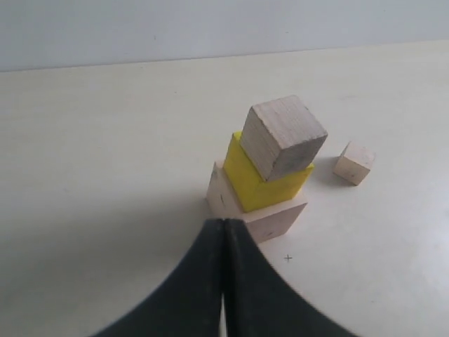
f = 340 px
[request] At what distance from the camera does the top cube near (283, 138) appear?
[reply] 27.6 centimetres
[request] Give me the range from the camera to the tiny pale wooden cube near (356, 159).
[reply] 48.0 centimetres
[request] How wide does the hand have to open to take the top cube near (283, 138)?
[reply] 6.5 centimetres
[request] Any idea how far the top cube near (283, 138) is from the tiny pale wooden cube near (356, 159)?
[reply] 24.6 centimetres
